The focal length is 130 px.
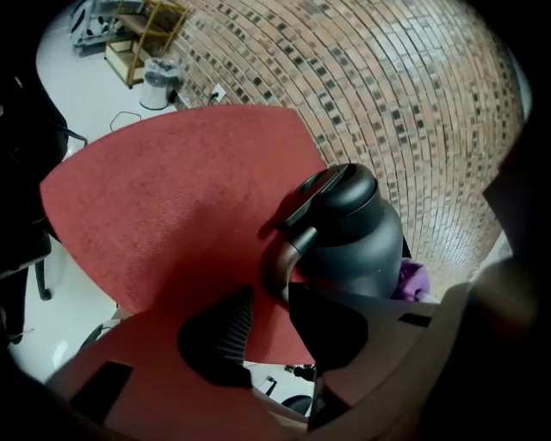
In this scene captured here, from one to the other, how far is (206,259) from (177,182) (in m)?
0.063

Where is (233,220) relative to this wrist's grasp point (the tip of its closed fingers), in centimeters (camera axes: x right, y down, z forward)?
(-4.2, -4.8, 0.7)

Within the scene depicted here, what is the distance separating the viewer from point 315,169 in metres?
0.360

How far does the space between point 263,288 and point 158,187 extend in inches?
5.02

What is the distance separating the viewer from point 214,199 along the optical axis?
0.351 feet

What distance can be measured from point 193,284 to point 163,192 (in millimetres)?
68

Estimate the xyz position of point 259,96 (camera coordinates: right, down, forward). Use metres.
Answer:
(-0.060, -0.665, 0.570)

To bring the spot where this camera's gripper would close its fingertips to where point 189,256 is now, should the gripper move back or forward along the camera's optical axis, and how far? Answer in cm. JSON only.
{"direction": "back", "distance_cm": 3.0}

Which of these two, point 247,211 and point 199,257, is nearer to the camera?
point 199,257

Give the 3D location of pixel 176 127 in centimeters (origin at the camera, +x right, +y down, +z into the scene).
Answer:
(-8.4, -7.8, 8.8)

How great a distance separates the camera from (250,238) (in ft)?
0.414

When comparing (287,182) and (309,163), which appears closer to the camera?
(287,182)

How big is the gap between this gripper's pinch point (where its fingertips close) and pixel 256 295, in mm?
34

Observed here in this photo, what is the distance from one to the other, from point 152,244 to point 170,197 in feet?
0.112

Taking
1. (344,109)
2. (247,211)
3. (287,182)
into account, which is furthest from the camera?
(344,109)

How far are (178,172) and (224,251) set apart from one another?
73mm

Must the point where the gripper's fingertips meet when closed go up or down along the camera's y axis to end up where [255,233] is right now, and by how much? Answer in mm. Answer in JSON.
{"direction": "up", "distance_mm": 34}

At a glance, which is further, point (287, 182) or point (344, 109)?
point (344, 109)

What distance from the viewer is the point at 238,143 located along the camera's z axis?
0.144 m

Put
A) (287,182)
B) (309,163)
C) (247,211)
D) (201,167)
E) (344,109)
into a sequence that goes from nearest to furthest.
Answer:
(201,167)
(247,211)
(287,182)
(309,163)
(344,109)

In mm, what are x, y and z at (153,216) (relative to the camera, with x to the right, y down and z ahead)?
(-75, 1, 67)

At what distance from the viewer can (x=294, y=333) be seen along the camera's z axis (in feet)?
0.444

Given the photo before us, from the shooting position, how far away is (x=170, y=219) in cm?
7.6

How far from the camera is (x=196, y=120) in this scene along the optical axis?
10.5 centimetres

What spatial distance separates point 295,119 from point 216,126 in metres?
0.346

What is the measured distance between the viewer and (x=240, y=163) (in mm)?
141

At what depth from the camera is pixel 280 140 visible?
0.755 ft
